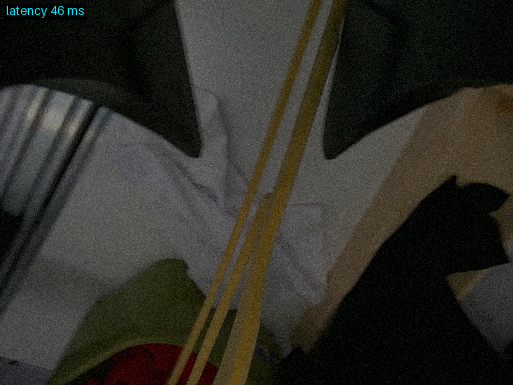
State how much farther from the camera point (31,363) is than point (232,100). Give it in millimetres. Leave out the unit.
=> 206
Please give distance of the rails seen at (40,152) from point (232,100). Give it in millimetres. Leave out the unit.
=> 264
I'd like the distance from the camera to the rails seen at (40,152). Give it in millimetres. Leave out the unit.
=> 410
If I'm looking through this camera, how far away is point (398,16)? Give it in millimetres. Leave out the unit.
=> 72
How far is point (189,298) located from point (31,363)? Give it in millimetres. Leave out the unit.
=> 424
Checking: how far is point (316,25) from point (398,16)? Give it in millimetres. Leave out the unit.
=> 339
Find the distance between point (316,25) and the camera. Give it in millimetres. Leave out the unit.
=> 371
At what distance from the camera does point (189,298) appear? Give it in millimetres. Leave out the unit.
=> 445
